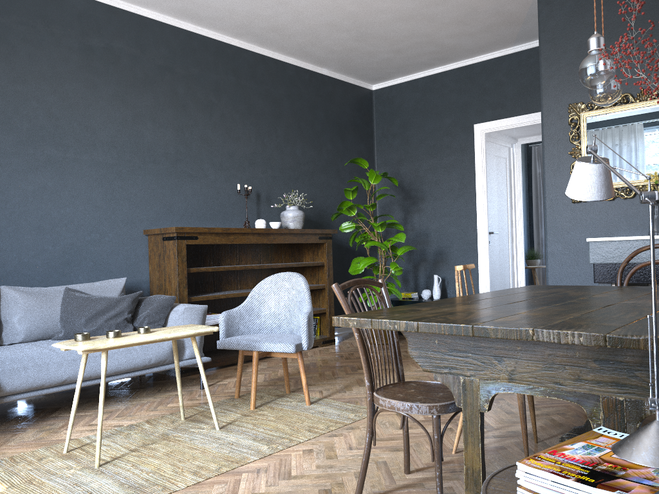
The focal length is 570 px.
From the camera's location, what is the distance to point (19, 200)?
3967mm

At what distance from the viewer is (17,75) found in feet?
13.0

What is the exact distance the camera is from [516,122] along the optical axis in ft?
19.3

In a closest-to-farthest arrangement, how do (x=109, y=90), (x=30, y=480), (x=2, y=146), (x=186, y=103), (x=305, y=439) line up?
(x=30, y=480)
(x=305, y=439)
(x=2, y=146)
(x=109, y=90)
(x=186, y=103)

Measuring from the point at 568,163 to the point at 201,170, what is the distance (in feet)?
10.1

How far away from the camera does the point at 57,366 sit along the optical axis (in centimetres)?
321

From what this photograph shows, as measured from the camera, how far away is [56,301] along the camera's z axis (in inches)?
148

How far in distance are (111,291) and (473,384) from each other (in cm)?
313

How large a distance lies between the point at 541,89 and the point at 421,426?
3.56m

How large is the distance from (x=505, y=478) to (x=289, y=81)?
5.41 m

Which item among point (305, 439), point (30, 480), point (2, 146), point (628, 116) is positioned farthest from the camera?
point (628, 116)

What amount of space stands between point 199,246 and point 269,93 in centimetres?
180

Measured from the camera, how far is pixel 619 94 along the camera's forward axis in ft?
6.70

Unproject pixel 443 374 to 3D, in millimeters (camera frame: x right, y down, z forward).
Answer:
(344, 358, 1729)

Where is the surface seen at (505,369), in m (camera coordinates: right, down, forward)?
(0.49, 0.32, 1.60)

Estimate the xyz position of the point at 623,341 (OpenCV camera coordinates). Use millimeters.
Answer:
(637, 186, 1235)

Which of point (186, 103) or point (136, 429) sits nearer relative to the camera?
point (136, 429)

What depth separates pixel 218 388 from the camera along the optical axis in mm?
4031

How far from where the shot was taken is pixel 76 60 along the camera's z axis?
4292mm

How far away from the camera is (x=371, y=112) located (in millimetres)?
7066

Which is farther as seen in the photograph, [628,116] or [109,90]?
[109,90]

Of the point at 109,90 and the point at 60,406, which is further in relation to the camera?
the point at 109,90

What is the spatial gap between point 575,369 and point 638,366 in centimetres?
15
